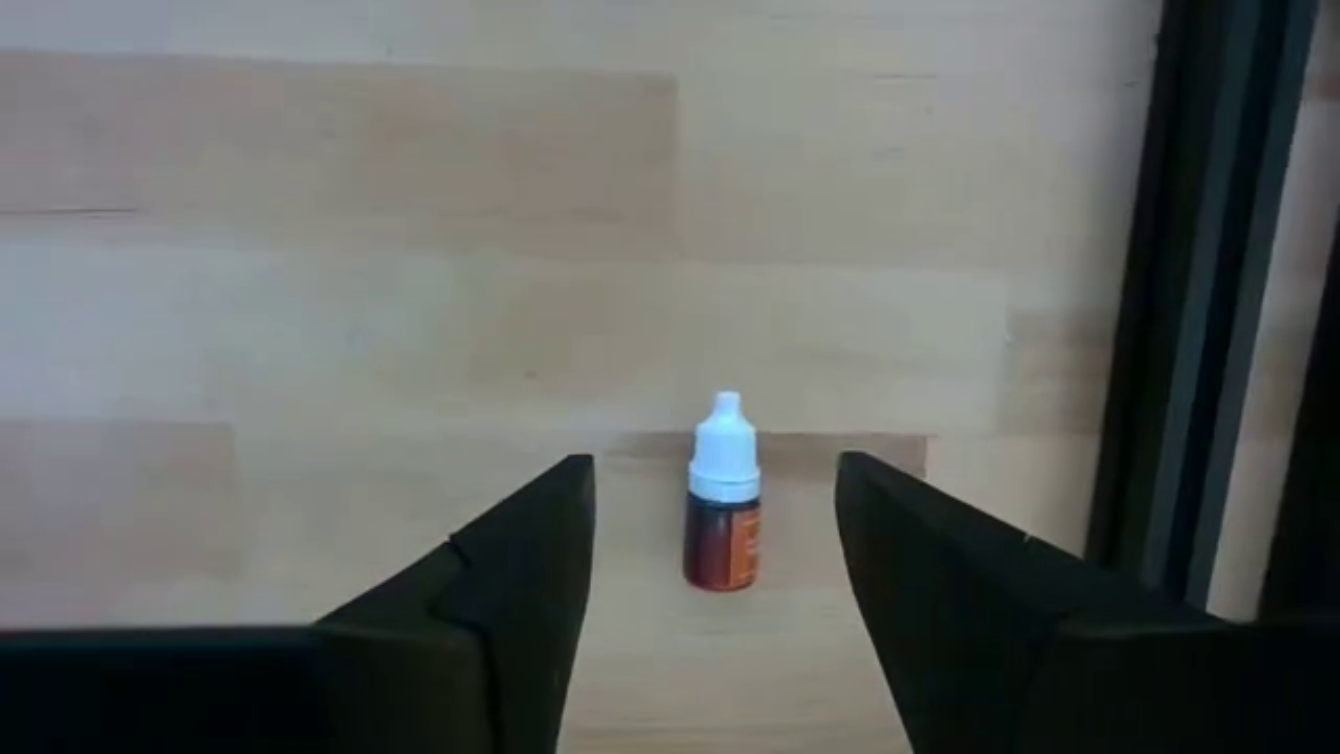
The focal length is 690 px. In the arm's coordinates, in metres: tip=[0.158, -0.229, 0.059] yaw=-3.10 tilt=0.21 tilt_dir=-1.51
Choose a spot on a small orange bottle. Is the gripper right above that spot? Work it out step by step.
Small orange bottle: at (723, 470)
Going straight down, the gripper lands at: (709, 409)
Error right in the picture ≈ 0.003 m
Error up in the picture ≈ -0.014 m
Picture right, in the arm's axes = (cos(yaw), sin(yaw)) = (cos(-3.10), sin(-3.10)) = (-0.999, -0.042)
Picture up, in the arm's axes = (-sin(yaw), cos(yaw)) = (0.042, -0.999)
Move = error right · picture right + error up · picture up = 0.003 · (-0.999, -0.042) + (-0.014) · (0.042, -0.999) = (-0.004, 0.014) m
Goal = tip + move = (0.158, -0.229) + (-0.004, 0.014) = (0.154, -0.215) m
Length of the move = √((-0.004)² + 0.014²) = 0.015 m
Lined up (within 0.02 m)? 0.015 < 0.02, so yes
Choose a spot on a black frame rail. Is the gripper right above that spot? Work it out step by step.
Black frame rail: at (1236, 42)
Going straight down, the gripper lands at: (709, 409)
Error right in the picture ≈ 0.115 m
Error up in the picture ≈ 0.085 m
Picture right, in the arm's axes = (cos(yaw), sin(yaw)) = (cos(-3.10), sin(-3.10)) = (-0.999, -0.042)
Picture up, in the arm's axes = (-sin(yaw), cos(yaw)) = (0.042, -0.999)
Move = error right · picture right + error up · picture up = 0.115 · (-0.999, -0.042) + 0.085 · (0.042, -0.999) = (-0.111, -0.090) m
Goal = tip + move = (0.158, -0.229) + (-0.111, -0.090) = (0.047, -0.319) m
Length of the move = √((-0.111)² + (-0.090)²) = 0.143 m
Lined up (within 0.02 m)? 0.143 ≥ 0.02, so no
